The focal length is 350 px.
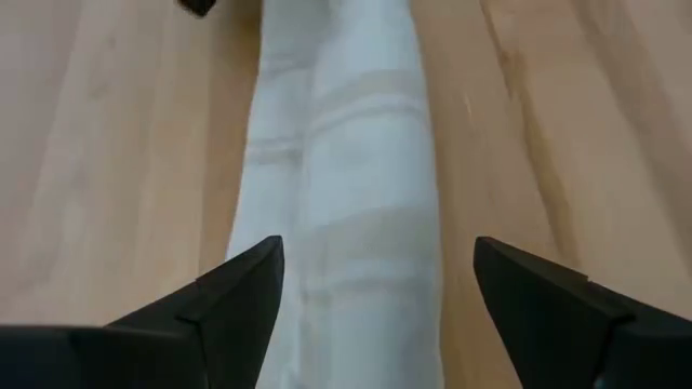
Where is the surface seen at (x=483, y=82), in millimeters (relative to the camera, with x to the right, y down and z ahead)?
(76, -65, 197)

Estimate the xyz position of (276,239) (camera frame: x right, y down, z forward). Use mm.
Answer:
(-22, 12, 107)

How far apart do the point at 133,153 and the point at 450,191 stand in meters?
0.21

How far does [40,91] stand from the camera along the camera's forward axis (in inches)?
10.93

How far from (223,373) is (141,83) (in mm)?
257

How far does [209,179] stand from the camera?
21.3 centimetres

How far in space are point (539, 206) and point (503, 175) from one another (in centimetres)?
2.3

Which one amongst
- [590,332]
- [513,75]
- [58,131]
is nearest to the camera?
[590,332]

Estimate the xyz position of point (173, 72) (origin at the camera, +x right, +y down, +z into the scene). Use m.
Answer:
(-0.127, -0.091, 0.252)

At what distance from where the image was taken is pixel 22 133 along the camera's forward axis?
26.5 centimetres

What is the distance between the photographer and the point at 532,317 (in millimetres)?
79

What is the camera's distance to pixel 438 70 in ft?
0.67

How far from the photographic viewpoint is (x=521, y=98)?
189mm

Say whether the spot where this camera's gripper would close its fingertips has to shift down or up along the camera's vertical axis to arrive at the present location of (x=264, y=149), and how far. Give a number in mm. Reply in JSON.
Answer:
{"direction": "up", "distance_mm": 47}

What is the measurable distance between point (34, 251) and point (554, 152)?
316 millimetres

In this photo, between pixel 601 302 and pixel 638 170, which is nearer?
pixel 601 302

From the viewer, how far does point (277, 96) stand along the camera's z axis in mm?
214

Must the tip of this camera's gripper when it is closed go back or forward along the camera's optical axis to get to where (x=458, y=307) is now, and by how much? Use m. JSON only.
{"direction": "forward", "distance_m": 0.052}

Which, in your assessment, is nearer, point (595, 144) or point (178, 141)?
point (595, 144)

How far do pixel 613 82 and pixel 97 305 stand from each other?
0.31 m

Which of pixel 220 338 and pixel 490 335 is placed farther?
pixel 490 335

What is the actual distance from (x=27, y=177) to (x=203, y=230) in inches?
6.14

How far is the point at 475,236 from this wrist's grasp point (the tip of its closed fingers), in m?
0.08

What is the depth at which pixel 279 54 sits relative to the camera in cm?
22.5

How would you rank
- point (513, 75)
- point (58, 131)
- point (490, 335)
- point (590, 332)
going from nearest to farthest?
point (590, 332)
point (490, 335)
point (513, 75)
point (58, 131)

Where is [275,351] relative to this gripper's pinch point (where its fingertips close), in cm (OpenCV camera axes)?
(-4.5, 5.4, 5.7)

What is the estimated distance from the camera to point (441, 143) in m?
0.19
